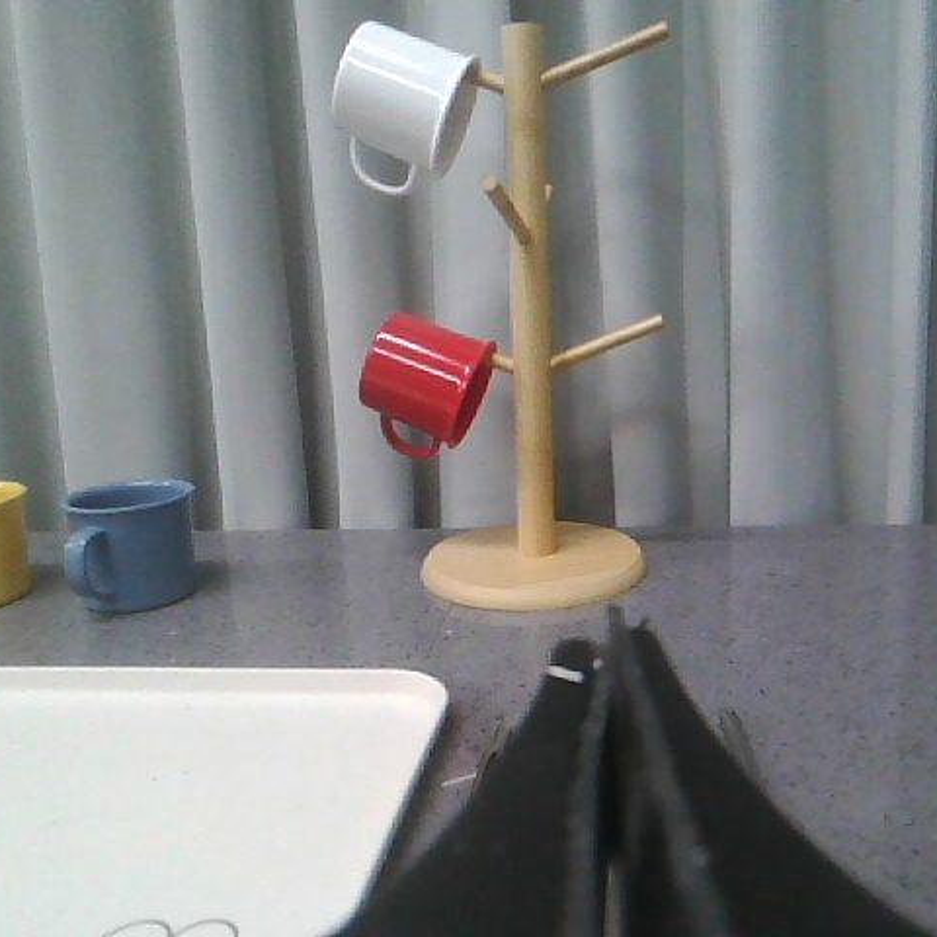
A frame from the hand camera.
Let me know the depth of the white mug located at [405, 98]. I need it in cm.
Approximately 53.9 centimetres.
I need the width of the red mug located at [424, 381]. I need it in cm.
Approximately 7.8 centimetres.
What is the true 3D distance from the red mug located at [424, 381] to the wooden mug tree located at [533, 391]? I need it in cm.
Approximately 6.9 centimetres.
